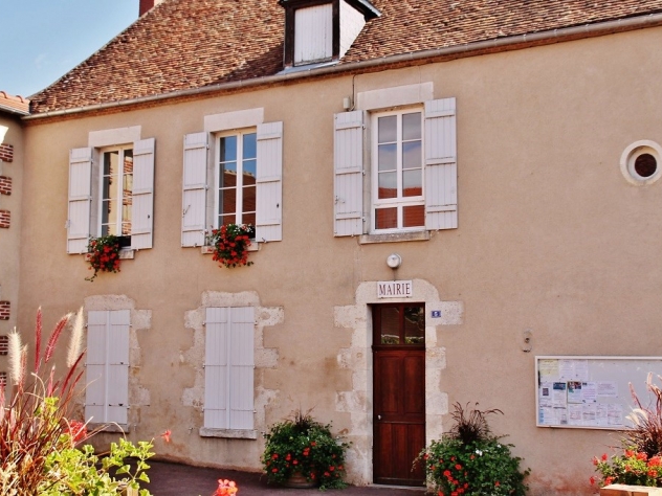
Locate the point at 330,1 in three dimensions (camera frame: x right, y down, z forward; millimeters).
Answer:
(-6, -2874, 10182)

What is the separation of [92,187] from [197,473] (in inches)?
155

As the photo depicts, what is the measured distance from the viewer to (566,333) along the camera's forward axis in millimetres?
8336

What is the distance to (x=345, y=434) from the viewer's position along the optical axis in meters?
9.32

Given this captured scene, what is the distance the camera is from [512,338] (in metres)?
8.56

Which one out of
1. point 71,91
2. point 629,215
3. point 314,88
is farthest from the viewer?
point 71,91

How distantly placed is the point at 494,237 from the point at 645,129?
5.77 ft

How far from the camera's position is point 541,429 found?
8.33m

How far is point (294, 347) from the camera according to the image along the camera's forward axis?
9730 millimetres

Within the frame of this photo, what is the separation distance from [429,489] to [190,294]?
3.66 metres

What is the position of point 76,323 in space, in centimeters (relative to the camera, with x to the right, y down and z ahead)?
(-106, 32, 369)

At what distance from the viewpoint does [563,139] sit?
8515mm

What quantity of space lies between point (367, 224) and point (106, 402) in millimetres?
4003

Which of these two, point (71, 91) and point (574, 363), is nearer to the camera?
point (574, 363)

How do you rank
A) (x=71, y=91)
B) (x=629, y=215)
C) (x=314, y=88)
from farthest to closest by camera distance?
(x=71, y=91), (x=314, y=88), (x=629, y=215)

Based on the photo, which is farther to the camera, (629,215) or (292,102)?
(292,102)

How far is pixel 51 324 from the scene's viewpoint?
11.2m

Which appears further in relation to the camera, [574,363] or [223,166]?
[223,166]

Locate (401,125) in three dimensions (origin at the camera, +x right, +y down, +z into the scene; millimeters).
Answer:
(775, -1349, 9564)

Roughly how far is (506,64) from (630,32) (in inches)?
48.4

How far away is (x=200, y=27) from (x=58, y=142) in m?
2.55

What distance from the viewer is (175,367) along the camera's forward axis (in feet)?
34.1

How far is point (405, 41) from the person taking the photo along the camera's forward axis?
9.70 metres
